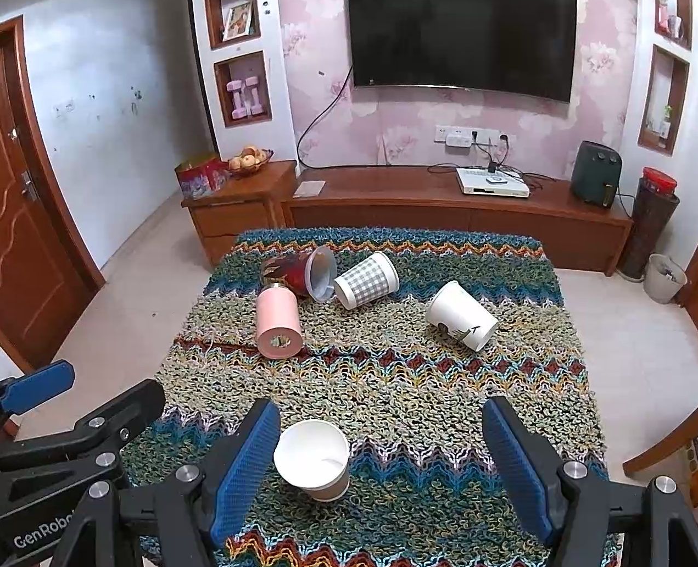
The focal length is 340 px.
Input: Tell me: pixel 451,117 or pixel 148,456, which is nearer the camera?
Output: pixel 148,456
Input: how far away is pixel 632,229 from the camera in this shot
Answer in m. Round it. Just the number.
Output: 1.3
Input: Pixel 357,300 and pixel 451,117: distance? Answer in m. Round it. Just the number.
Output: 1.4
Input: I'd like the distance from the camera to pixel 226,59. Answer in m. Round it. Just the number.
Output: 1.4
